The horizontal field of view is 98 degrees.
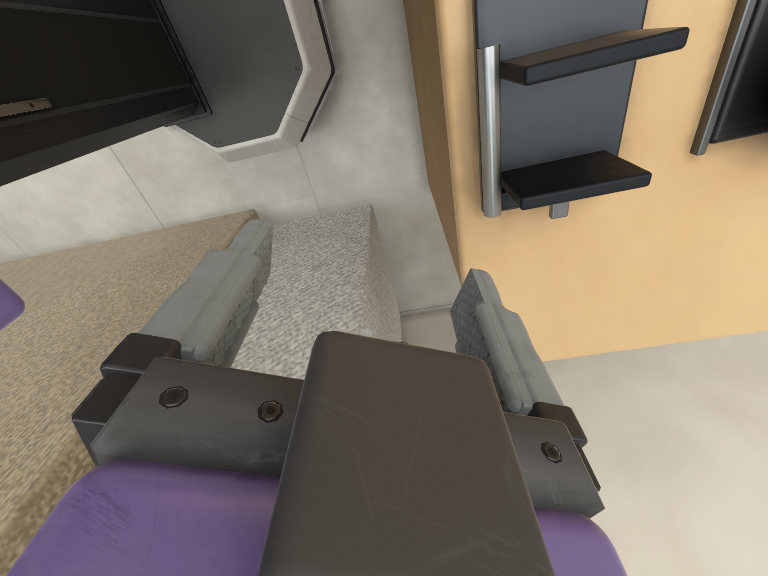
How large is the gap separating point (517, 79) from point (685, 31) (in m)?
0.098

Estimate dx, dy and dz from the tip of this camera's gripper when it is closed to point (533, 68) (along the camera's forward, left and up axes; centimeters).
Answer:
(5.9, -10.4, 13.5)

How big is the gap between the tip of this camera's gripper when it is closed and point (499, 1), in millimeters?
247

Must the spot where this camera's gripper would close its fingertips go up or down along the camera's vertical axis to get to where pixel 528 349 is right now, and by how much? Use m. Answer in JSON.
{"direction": "down", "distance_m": 0.030}

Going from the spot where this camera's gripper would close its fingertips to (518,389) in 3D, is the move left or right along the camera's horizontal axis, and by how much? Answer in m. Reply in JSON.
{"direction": "right", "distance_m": 0.048}

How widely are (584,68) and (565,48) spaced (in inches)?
1.78

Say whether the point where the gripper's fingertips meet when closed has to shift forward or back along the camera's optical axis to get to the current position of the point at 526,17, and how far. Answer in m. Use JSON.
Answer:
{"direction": "forward", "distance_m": 0.098}

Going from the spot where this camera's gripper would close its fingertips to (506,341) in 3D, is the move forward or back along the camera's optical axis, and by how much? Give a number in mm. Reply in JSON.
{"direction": "back", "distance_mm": 40}

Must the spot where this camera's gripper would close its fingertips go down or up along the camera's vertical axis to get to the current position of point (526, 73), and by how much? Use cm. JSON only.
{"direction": "up", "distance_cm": 13.3}

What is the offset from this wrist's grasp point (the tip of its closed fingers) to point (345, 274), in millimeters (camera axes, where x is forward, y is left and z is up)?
(650, 87, 25)

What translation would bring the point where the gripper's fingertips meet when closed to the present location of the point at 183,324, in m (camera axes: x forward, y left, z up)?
(-0.071, 0.046, -0.018)

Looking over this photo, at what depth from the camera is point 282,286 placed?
82.7 cm

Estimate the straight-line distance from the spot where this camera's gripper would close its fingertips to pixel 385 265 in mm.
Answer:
1056

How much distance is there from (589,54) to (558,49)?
0.159 ft

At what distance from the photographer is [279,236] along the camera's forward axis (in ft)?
3.553

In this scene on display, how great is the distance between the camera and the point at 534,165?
1.042 ft

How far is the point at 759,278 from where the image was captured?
0.418 metres

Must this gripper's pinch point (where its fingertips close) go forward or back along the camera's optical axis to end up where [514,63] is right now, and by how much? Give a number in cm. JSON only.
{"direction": "forward", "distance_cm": 8.3}

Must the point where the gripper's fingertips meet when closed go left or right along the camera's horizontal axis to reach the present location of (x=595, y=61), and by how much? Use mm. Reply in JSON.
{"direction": "right", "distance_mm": 143}

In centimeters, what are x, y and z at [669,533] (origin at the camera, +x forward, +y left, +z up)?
(73.8, -63.5, -54.6)
